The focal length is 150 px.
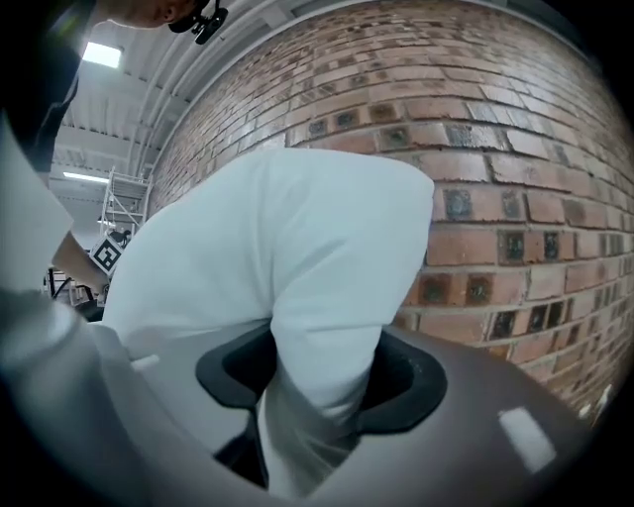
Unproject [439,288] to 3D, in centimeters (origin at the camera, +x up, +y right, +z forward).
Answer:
(-5.4, 17.0, 17.4)

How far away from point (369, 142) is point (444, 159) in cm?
12.4

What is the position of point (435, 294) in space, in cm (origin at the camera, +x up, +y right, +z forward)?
(-6.3, 16.5, 17.6)

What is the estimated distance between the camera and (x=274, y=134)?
11.96 inches

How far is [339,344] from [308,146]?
1.059ft

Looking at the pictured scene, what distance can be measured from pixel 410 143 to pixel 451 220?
0.136 metres

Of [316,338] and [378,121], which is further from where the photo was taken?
[378,121]

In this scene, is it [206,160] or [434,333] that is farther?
[206,160]

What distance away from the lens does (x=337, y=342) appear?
0.226 ft

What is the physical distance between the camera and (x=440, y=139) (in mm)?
163

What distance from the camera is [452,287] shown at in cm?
16.6

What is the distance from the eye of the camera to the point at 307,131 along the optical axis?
0.869ft

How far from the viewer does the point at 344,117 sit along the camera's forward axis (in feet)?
0.757

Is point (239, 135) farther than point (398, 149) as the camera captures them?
Yes

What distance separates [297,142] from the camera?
0.274 meters

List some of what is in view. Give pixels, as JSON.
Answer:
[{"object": "cushion", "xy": [276, 257]}]

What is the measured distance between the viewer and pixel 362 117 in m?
0.216

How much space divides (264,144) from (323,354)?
1.414 ft
